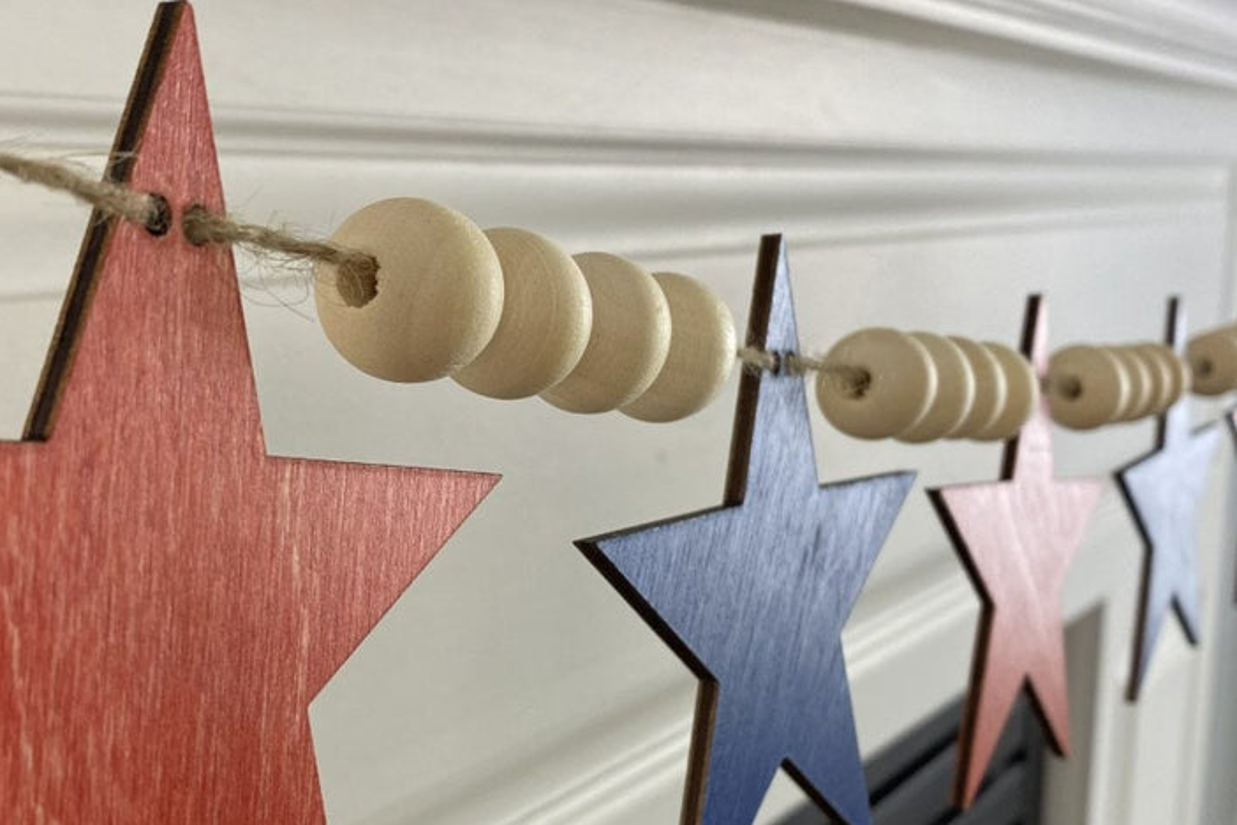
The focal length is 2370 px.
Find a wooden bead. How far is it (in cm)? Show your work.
Location: (416, 291)
Edges: (386, 378), (443, 205)
Size in the image = √((443 − 386)² + (378 − 205)²) = 182 px
Actual size ≈ 2.1 cm
Depth = focal length × actual size ÷ size in the image = 2370 × 2.1 ÷ 182 = 27.3 cm
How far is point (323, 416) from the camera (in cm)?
36.6
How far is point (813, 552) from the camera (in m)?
0.364
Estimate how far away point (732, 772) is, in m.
0.343
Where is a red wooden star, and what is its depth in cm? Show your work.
Location: (1015, 580)
Edges: (966, 806), (1038, 295)
Size in the image = √((1038 − 966)² + (806 − 295)²) = 516 px
Actual size ≈ 9.6 cm
Depth = focal length × actual size ÷ size in the image = 2370 × 9.6 ÷ 516 = 44.1 cm
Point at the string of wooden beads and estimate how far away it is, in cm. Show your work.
Location: (524, 318)
Edges: (321, 284), (733, 364)
Size in the image = √((733 − 321)² + (364 − 284)²) = 420 px
Actual size ≈ 5.1 cm
Depth = focal length × actual size ÷ size in the image = 2370 × 5.1 ÷ 420 = 28.8 cm
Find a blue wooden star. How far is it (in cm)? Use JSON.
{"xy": [758, 621], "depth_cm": 34.9}
